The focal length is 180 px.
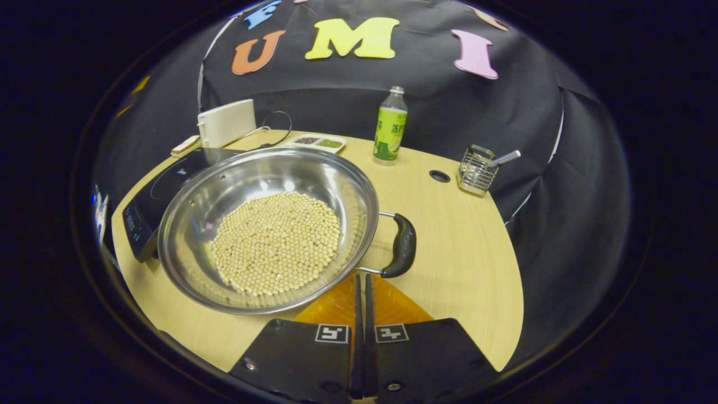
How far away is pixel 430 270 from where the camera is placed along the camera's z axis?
0.678 feet

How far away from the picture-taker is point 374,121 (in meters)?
0.618

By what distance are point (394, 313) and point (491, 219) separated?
329 millimetres

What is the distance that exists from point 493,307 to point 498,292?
0.100 feet

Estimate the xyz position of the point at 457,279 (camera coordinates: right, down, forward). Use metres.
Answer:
(0.128, 0.108, 0.194)

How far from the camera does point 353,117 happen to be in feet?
2.045

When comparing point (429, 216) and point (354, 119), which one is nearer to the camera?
point (429, 216)

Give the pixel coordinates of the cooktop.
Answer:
[169,179]

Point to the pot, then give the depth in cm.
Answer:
(263, 224), 21.1 cm

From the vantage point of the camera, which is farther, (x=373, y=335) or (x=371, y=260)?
(x=371, y=260)

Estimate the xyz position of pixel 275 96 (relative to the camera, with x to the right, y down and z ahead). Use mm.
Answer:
(-371, -547, 589)

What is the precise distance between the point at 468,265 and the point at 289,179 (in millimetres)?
306

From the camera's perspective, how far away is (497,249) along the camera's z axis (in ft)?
0.765

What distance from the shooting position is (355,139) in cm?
55.2

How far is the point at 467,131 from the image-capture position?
1.784ft

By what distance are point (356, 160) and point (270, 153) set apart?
22.8cm

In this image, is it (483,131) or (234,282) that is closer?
(234,282)

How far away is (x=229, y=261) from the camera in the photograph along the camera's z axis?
0.164 m

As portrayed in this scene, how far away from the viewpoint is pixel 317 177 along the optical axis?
10.07 inches
